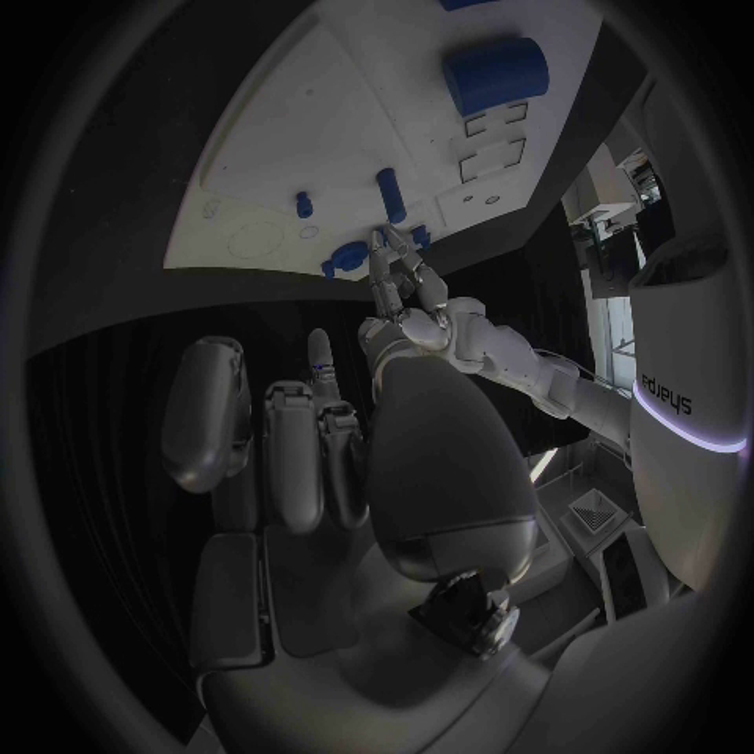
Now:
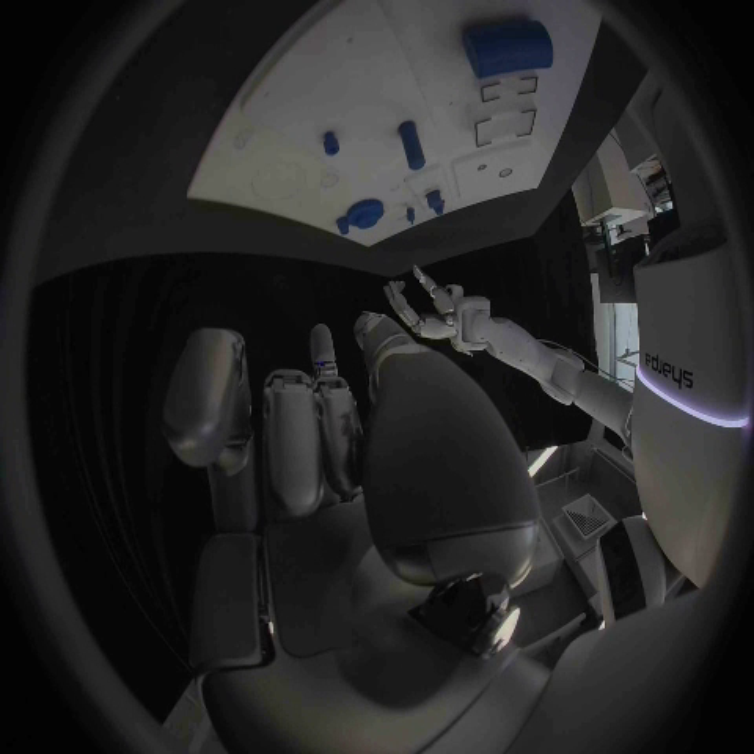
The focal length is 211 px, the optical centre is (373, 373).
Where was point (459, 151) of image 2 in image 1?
[443, 187]
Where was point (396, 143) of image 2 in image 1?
[375, 193]
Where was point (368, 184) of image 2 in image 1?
[350, 229]
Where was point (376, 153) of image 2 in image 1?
[354, 203]
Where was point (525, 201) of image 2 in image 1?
[513, 220]
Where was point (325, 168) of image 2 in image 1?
[303, 223]
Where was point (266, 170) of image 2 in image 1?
[241, 233]
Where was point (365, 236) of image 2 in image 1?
[352, 274]
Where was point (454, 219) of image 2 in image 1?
[441, 246]
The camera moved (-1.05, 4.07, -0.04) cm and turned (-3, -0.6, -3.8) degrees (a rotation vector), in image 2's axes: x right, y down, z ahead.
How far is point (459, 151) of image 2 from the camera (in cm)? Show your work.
Same point in image 1: (443, 187)
Lens distortion: too large to triangulate
Estimated depth ≈ 20.1 cm
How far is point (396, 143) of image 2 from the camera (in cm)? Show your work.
Same point in image 1: (375, 193)
Lens distortion: too large to triangulate
Estimated depth ≈ 16.8 cm
